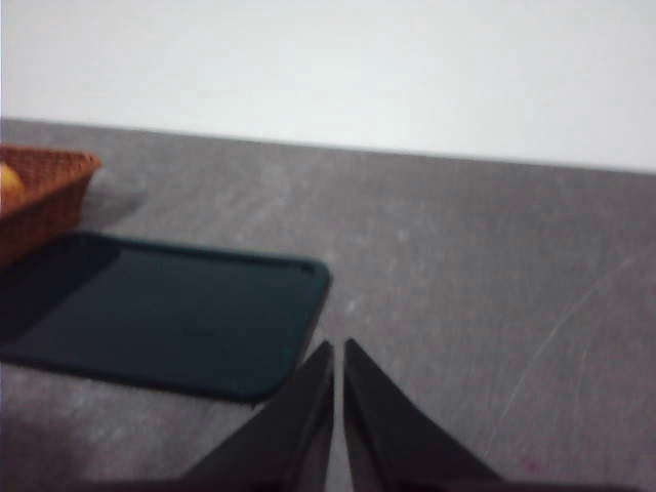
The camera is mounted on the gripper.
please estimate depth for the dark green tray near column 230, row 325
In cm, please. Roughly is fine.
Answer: 34 cm from the camera.
